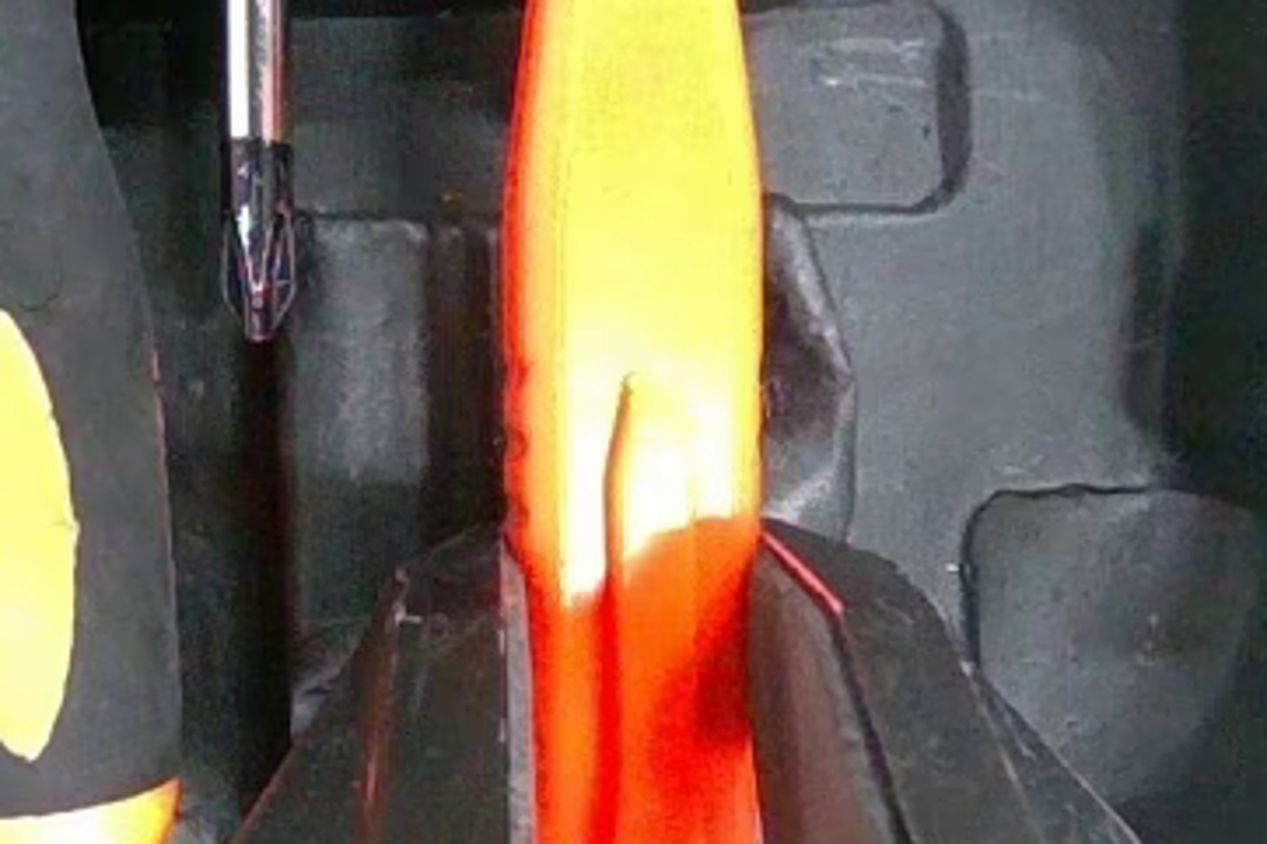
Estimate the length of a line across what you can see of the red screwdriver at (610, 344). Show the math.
Real span ≈ 1.7 cm
Edges: (502, 344), (764, 344)
Apparent span = 764 - 502 = 262 px
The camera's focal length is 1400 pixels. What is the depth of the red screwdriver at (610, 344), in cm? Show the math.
Depth = focal length × real span / apparent span = 1400 × 1.7 / 262 = 9.1 cm
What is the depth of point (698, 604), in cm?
9.0
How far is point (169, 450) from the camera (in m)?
0.11
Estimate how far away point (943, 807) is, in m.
0.07
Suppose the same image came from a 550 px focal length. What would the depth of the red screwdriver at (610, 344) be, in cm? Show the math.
Depth = focal length × real span / apparent span = 550 × 1.7 / 262 = 3.6 cm
